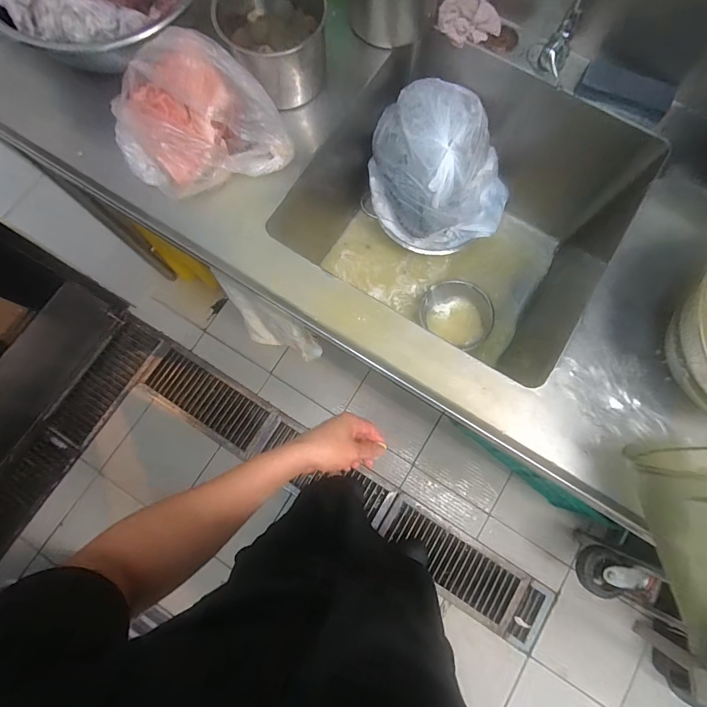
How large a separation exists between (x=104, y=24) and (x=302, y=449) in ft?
2.30

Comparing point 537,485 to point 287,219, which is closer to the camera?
point 287,219

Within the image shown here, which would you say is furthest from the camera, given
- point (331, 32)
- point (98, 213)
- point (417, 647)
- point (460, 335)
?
point (98, 213)

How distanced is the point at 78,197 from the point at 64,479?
3.090 ft

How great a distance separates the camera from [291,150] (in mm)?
633

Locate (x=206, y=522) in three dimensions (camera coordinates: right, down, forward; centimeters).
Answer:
(-15.0, 17.2, 39.7)

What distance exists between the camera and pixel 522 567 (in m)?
1.32

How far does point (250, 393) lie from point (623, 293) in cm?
119.3

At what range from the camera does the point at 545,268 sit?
3.288 ft

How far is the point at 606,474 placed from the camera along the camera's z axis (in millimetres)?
558

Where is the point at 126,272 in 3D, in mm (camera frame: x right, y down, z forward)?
(-809, -289, 1389)

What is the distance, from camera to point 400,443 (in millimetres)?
1416

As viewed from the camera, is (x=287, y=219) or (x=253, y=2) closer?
(x=253, y=2)

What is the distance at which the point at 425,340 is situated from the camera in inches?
23.06

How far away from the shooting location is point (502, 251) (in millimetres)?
1009

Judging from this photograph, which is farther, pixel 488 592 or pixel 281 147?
pixel 488 592

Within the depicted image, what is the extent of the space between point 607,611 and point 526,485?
0.45 m

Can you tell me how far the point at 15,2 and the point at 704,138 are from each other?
3.661 ft

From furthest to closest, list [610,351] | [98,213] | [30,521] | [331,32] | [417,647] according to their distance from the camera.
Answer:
[30,521] → [98,213] → [331,32] → [610,351] → [417,647]

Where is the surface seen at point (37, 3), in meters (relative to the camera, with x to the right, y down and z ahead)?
(-0.467, -0.517, 0.575)

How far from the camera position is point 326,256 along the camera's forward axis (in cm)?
100.7

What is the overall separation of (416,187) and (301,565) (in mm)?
723

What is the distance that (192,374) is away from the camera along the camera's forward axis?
4.822ft
